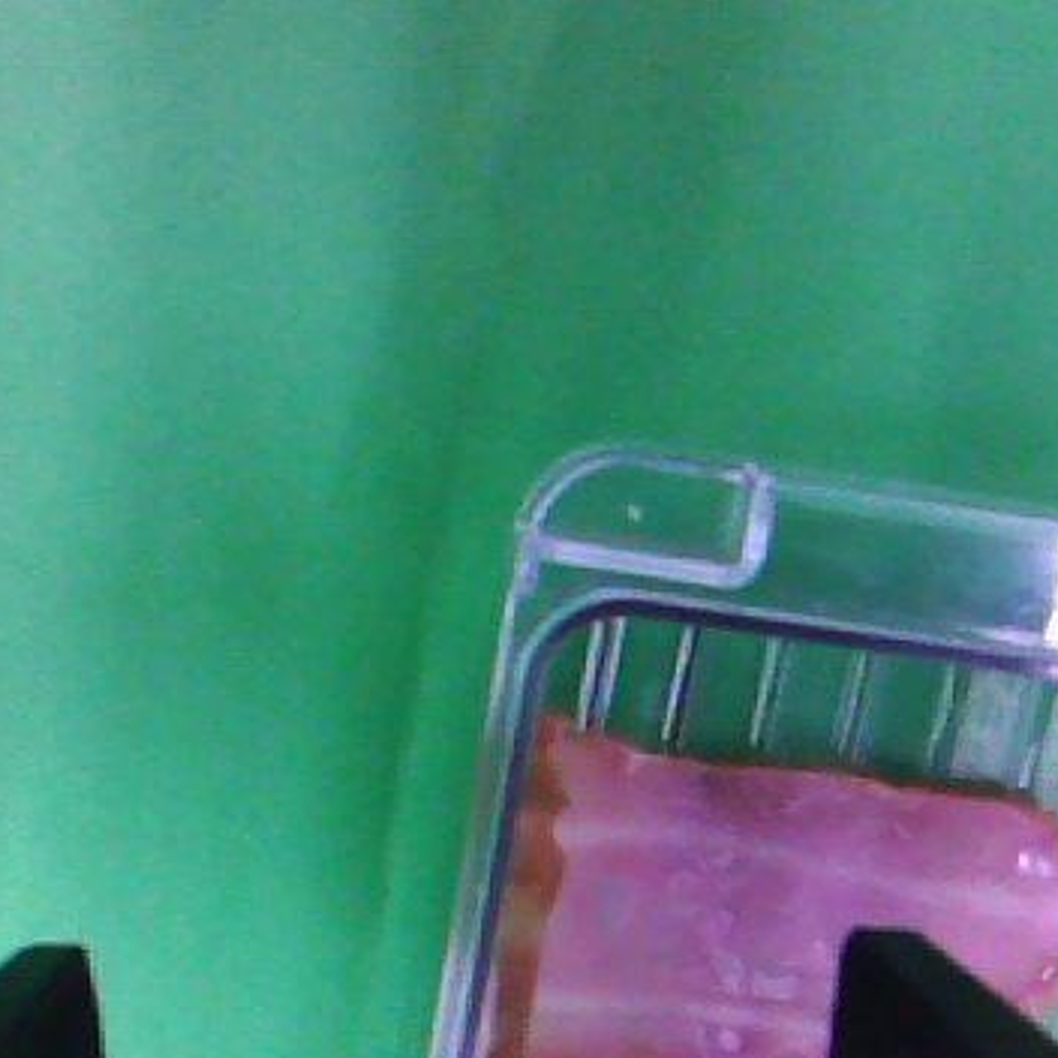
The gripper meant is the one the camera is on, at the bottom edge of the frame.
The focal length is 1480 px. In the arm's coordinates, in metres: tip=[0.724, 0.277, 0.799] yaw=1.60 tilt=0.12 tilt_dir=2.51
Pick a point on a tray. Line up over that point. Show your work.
Tray: at (701, 605)
Spot straight below the gripper: (412, 764)
Offset right in the picture ≈ 0.023 m
Offset up in the picture ≈ 0.031 m
Picture right, in the arm's axes = (cos(yaw), sin(yaw)) = (cos(1.60), sin(1.60)) = (-0.029, 1.000)
Picture up, in the arm's axes = (-sin(yaw), cos(yaw)) = (-1.000, -0.029)
Move = offset right × picture right + offset up × picture up = 0.023 × (-0.029, 1.000) + 0.031 × (-1.000, -0.029) = (-0.032, 0.022) m
Goal = tip + move = (0.724, 0.277) + (-0.032, 0.022) = (0.692, 0.299) m
Distance to move = √((-0.032)² + 0.022²) = 0.039 m
Already lined up (within 0.02 m)? 0.039 ≥ 0.02, so no
